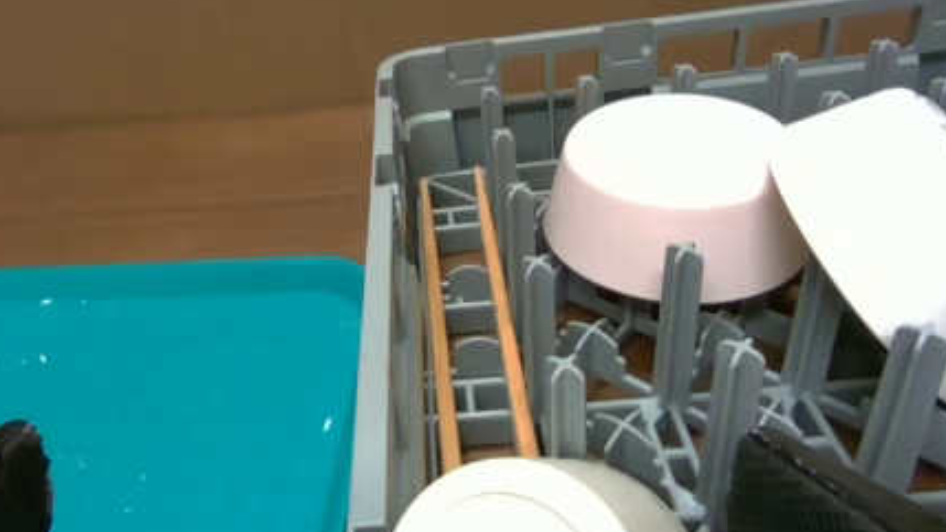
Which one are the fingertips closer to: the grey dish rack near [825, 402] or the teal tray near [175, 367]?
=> The grey dish rack, it's closer.
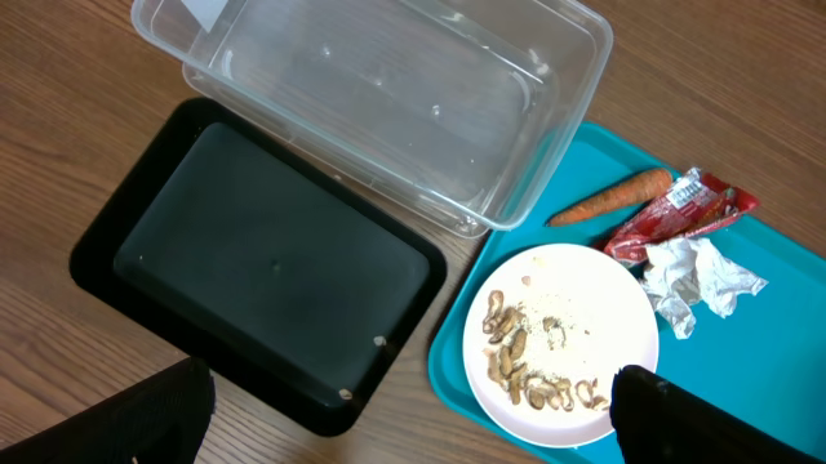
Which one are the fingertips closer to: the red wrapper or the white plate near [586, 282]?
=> The white plate, it's closer.
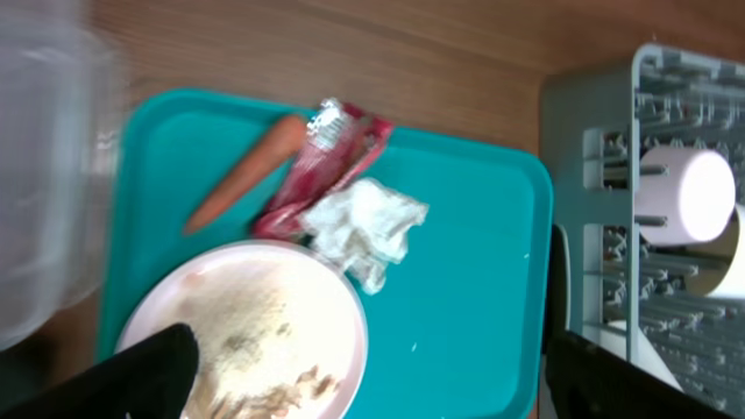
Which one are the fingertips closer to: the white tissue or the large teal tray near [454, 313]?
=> The white tissue, it's closer.
